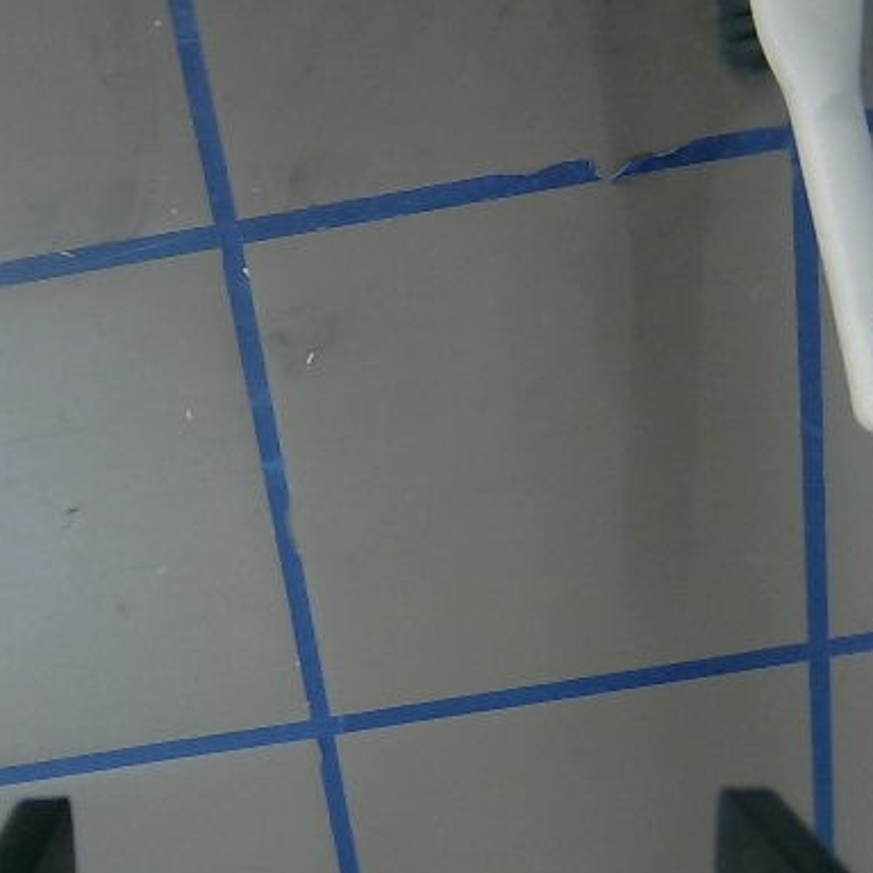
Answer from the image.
Give the straight-line distance between the handle and the tool tip. Measure in centimetres.

29.8

